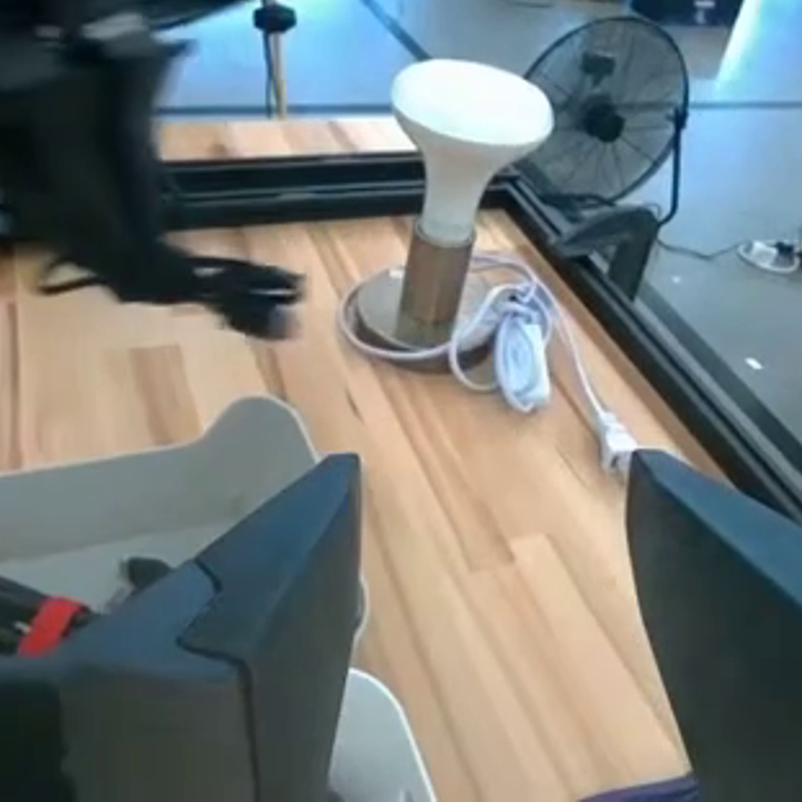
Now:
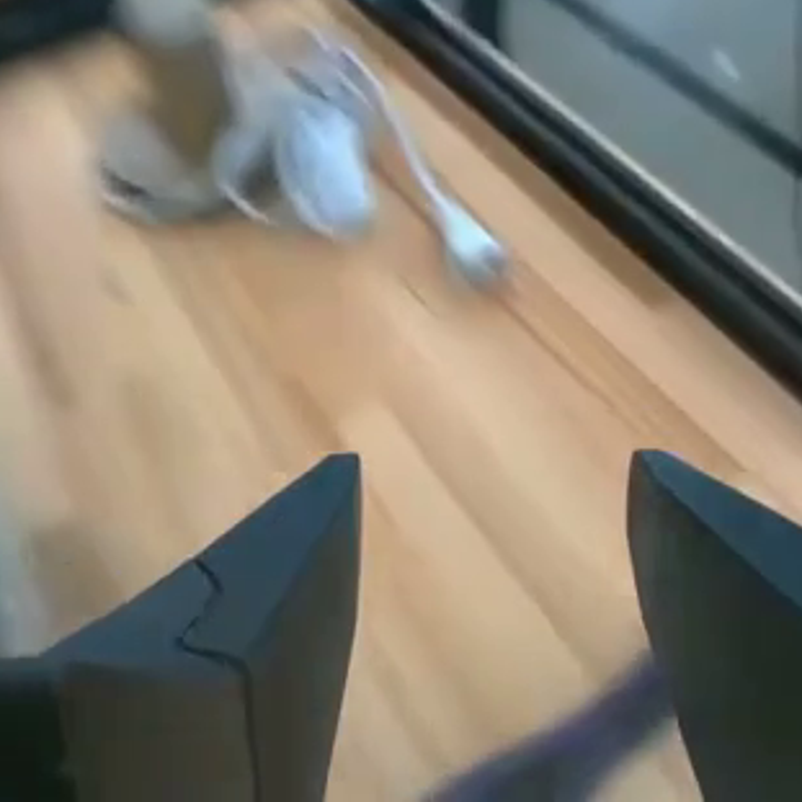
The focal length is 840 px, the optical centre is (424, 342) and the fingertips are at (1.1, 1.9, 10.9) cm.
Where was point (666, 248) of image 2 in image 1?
[760, 481]
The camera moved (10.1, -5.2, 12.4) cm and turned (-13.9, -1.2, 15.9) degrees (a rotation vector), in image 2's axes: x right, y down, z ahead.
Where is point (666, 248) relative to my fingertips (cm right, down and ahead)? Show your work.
Same point in image 1: (760, 481)
Lens distortion: small
Corrected for the turn = (760, 481) rotated by (13.9, 1.2, -15.9) degrees = (779, 178)
Shift in x = 779 − 666 = 113 px
Pixels from centre = 779 − 424 = 355 px
Depth = (focal length × move right − pixels from centre × move ahead) / shift = (840 × 10.1 − 355 × 12.4) / 113 = (8484 − 4402) / 113 = 4082 / 113 = 36.1 cm
Right of the camera = (x − centre x) × depth / focal length = (666 − 424) × 36.1 / 840 = 10.4 cm
Down from the camera = (y − centre y) × depth / focal length = (248 − 342) × 36.1 / 840 = -4.0 cm
Offset = (right, down, depth) − fingertips = (10.4, -4.0, 36.1) − (1.1, 1.9, 10.9) = (9.3, -5.9, 25.2) cm
Between the fingers? no
